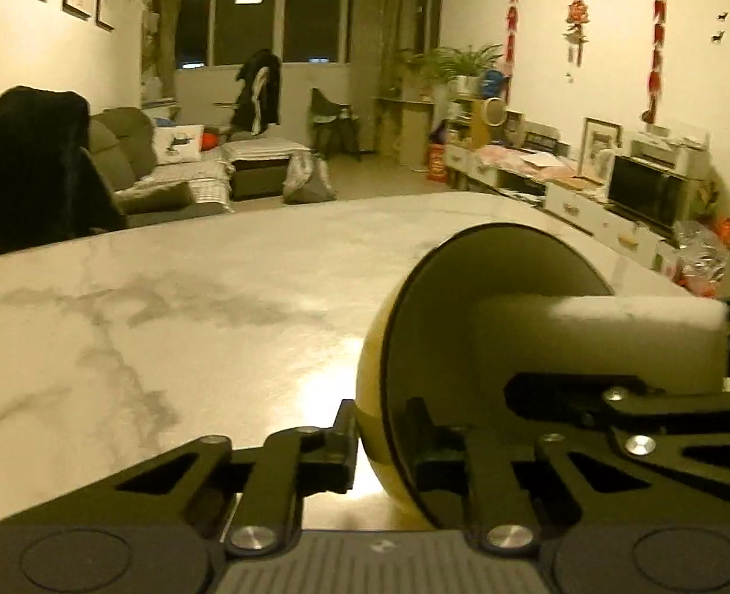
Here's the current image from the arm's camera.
- Tell me the distance between the spot at pixel (400, 29) and the marble bench near (156, 323). Roughly is fine.
- 5.9 m
- Compute the depth of the spot at pixel (400, 29) in camera coordinates. Roughly is fine.
- 5.0 m
- Please report the distance between the lens and the marble bench near (156, 323). Roughly is fine.
- 0.3 m
- Out of the spot at pixel (112, 500) and the spot at pixel (182, 98), which is closer in?
- The spot at pixel (112, 500)
- hey which is further back, the spot at pixel (50, 124) or the spot at pixel (513, 35)
- The spot at pixel (513, 35)
